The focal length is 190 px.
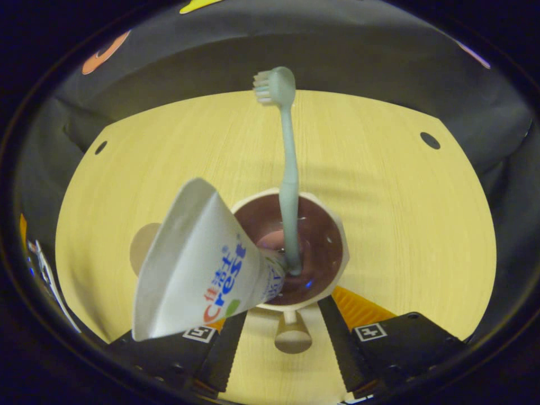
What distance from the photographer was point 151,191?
249mm

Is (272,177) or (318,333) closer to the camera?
(318,333)

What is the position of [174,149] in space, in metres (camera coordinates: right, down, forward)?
(-0.171, -0.112, 0.291)

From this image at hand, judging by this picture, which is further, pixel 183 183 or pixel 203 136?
pixel 203 136

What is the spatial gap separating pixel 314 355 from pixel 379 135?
0.387m

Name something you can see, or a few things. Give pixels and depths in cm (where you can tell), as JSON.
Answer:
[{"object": "desk", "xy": [401, 225], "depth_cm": 19.4}, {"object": "coaster", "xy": [142, 253], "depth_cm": 19.4}, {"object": "toothpaste", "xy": [198, 270]}, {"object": "toothbrush", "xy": [287, 169]}]

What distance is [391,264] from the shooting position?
17.2 centimetres

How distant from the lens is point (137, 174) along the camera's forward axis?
273mm

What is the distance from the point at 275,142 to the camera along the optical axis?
276 mm

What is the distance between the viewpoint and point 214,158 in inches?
10.57

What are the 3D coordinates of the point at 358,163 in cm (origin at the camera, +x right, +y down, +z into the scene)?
(12.9, -6.8, 24.6)

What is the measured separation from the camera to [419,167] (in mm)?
237

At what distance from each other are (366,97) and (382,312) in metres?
0.492

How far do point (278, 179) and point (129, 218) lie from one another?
24.1 centimetres

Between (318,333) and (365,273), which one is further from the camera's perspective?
(365,273)

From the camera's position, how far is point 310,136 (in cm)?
27.8

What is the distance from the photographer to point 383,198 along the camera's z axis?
8.47 inches

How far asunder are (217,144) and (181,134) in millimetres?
102
